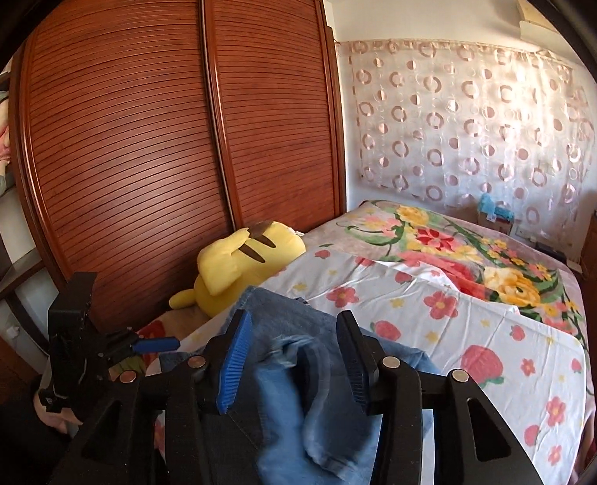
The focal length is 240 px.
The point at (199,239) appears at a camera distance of 0.89m.
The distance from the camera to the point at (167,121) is 0.67m.
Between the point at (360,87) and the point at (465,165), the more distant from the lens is the point at (360,87).
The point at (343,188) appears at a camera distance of 1.56m.
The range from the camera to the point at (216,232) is 0.95m.
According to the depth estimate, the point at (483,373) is 0.22m from the camera.
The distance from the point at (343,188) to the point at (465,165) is 1.11m.
